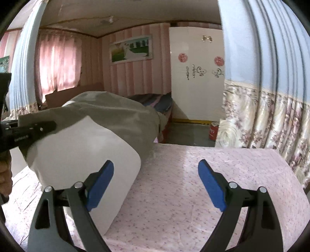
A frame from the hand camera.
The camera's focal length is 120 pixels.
Prompt: which one closer to camera, the red can at <213, 130> or the white wardrobe at <195, 77>?
Response: The red can

Prompt: Relative to the camera, is the spot at pixel <96, 56> nearer than the pink table at <184, 184>? (Y/N)
Response: N

Prompt: At what distance from the camera does the spot at pixel <186, 225> appear, in m?
Response: Approximately 0.17 m

Prompt: depth check: the spot at pixel <187, 87> beyond the spot at pixel <168, 93>? (Y/N)
Response: N

Prompt: If I drew a straight line from the spot at pixel <168, 93> to the red can at <213, 130>, how long would it be, in m?
Response: Approximately 1.68 m

Prompt: Find the distance between the spot at pixel <140, 224> and the camera. Use m.
Response: Approximately 0.17 m

Prompt: The spot at pixel <100, 82> is how far from the camera, in m?
Response: Approximately 3.26 m

Prompt: how far is the pink table at <184, 184> from the white wardrobe at <195, 77> in real life
Use m.
Response: Approximately 2.40 m

